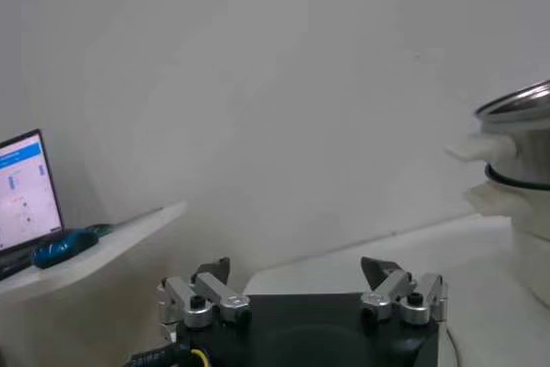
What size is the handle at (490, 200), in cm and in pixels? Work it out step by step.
Physical size ≈ 6.7 cm
Endpoints: (467, 192), (528, 215)
Size in the image = sqrt((528 - 467)^2 + (215 - 192)^2) = 65 px
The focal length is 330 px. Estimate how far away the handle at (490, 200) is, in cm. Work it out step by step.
Distance from the camera = focal length * physical size / size in the image = 330 * 6.7 / 65 = 34.0 cm
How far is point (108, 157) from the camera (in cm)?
76.7
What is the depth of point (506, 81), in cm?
59.4
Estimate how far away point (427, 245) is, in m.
0.580
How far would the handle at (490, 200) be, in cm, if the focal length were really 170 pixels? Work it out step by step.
Distance from the camera = focal length * physical size / size in the image = 170 * 6.7 / 65 = 17.5 cm
